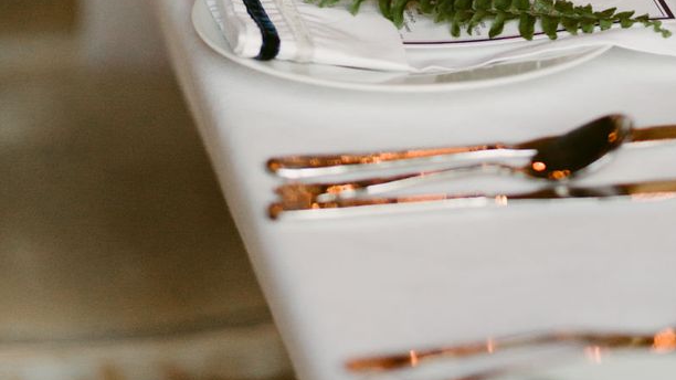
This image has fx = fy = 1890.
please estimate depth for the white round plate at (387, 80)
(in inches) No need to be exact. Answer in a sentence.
The estimated depth of the white round plate at (387, 80) from the camera is 38 inches.
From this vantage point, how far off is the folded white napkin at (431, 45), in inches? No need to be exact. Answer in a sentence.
The range from the camera to the folded white napkin at (431, 45) is 39 inches.
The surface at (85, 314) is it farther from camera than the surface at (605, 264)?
yes
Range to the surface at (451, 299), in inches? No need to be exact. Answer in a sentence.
The z-distance from the camera to the surface at (451, 299) is 33 inches.
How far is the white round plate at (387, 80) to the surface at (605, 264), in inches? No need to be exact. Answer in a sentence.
Measured in 3D, the distance from the white round plate at (387, 80) to the surface at (605, 264) is 7 inches.
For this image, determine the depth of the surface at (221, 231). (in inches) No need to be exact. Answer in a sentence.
The surface at (221, 231) lies at roughly 52 inches from the camera.
